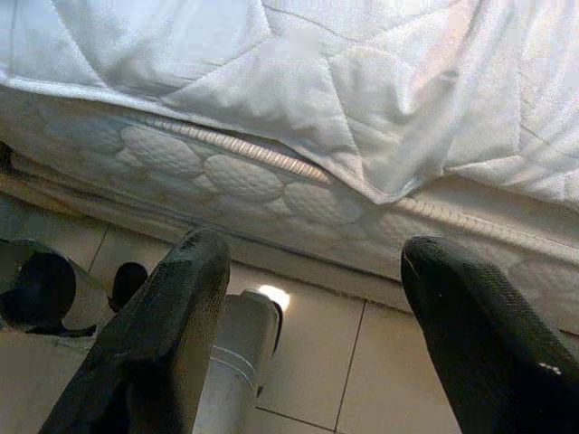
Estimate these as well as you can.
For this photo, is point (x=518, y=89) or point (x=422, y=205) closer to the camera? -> point (x=518, y=89)
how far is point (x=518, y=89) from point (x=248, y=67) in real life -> 150 millimetres
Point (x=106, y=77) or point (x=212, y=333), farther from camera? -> point (x=106, y=77)
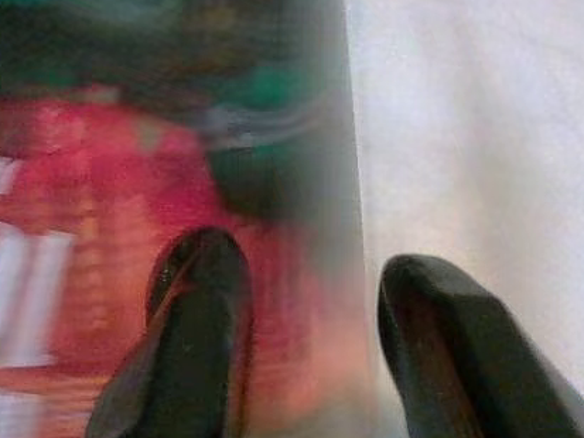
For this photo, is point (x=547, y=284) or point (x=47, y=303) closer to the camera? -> point (x=47, y=303)
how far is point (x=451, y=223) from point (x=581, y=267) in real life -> 35 millimetres
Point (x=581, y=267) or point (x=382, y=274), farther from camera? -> point (x=581, y=267)
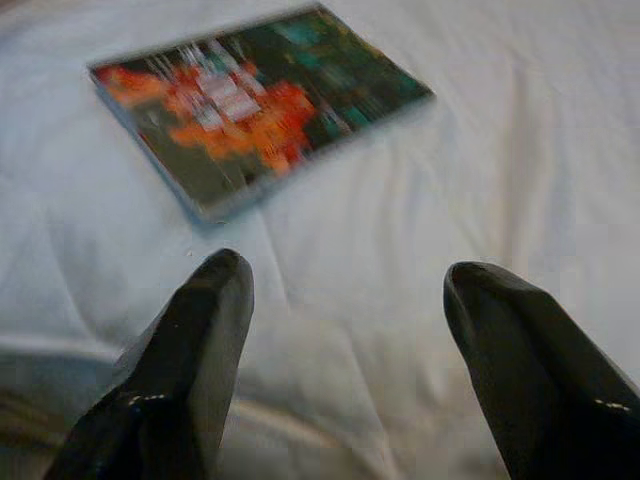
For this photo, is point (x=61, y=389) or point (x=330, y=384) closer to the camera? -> point (x=330, y=384)
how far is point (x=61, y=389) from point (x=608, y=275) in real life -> 354 millimetres
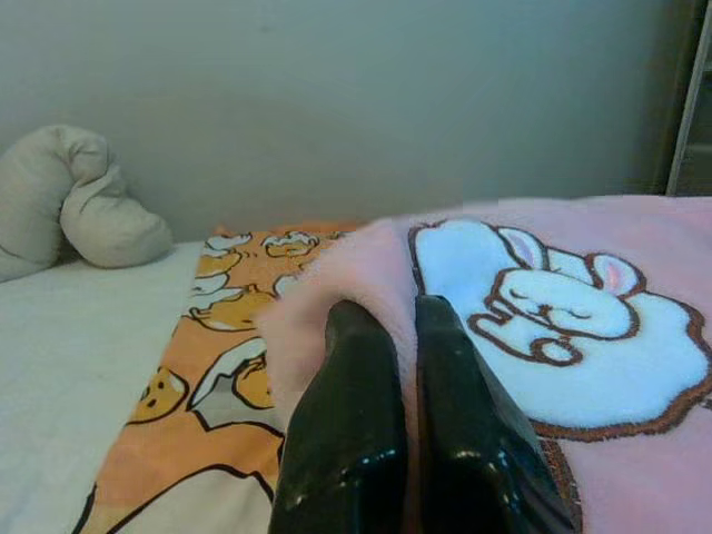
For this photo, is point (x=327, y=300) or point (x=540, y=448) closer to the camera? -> point (x=540, y=448)
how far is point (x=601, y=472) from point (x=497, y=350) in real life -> 32 millimetres
